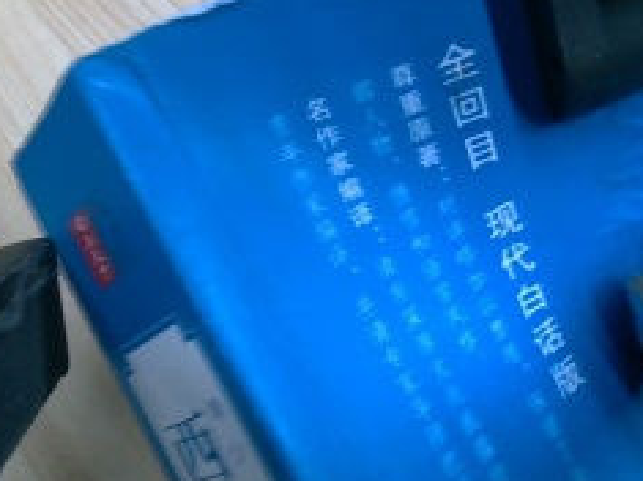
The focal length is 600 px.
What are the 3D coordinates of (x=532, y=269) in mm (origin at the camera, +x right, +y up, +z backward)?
(28, -4, -80)

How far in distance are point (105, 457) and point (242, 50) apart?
0.098 m

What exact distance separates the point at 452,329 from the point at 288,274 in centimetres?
2.3

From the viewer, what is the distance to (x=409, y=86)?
71 mm

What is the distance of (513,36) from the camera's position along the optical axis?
2.93 inches

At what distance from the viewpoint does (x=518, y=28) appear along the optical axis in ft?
0.244

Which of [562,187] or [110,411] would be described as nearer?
[562,187]

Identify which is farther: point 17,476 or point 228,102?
point 17,476

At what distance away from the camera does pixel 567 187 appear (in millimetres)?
81

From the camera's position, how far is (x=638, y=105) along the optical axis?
0.081m

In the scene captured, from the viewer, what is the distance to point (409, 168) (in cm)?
7.2

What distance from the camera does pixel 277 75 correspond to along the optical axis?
0.065 meters

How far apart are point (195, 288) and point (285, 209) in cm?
1.3

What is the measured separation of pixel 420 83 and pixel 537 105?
1.8 cm

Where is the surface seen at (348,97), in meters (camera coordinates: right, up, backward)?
(0.003, 0.017, -0.068)

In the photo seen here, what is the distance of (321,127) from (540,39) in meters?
0.030

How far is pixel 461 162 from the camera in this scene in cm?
7.5

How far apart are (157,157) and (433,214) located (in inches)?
1.33

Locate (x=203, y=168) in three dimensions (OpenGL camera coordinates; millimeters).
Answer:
(-13, 8, -64)

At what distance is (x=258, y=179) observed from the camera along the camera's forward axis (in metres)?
0.066

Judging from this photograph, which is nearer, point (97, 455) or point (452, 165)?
point (452, 165)
